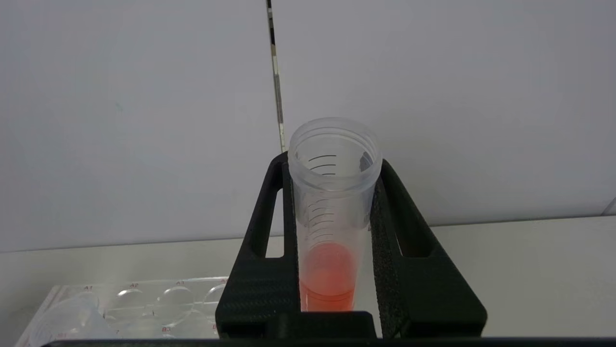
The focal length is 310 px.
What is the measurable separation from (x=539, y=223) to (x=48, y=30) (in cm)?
52.9

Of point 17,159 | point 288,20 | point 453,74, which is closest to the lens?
point 288,20

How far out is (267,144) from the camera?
311 millimetres

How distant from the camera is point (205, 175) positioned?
331mm

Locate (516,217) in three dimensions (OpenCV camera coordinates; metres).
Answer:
(0.266, 0.058, 0.387)

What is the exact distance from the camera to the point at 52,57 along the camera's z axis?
0.816 feet

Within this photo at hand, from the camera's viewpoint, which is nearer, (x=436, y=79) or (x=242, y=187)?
(x=436, y=79)

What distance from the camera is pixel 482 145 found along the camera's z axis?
0.320 meters

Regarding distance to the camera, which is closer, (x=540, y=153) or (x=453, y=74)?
(x=453, y=74)

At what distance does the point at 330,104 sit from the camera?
0.286 meters

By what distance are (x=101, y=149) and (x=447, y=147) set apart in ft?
1.152

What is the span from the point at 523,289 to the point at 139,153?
42.4 cm

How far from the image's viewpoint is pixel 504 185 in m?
0.356

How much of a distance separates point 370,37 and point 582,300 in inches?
13.06

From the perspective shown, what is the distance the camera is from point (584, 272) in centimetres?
32.7

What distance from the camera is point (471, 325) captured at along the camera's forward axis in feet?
0.202

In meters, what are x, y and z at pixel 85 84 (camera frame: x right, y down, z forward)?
(-0.188, -0.075, 0.264)

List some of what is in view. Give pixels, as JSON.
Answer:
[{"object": "clear test tube", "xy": [331, 217]}]
